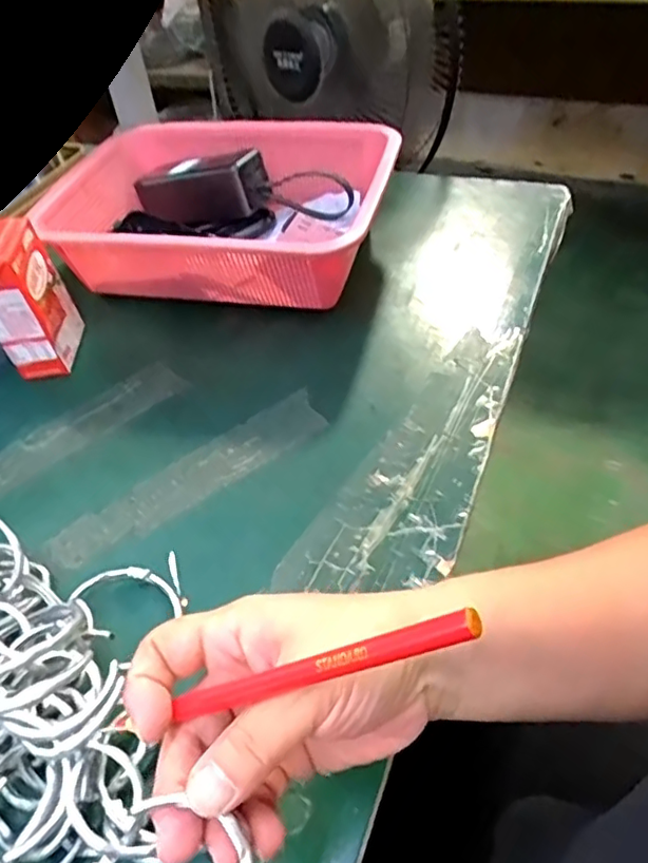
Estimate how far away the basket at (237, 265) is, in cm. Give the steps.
Opposite edges: (29, 210), (376, 210)
Physical span ~ 32.2 cm
Span in pixels = 376 - 29 = 347 px
Focal length ~ 620 px
Depth = focal length * physical span / span in pixels = 620 * 32.2 / 347 = 57.5 cm
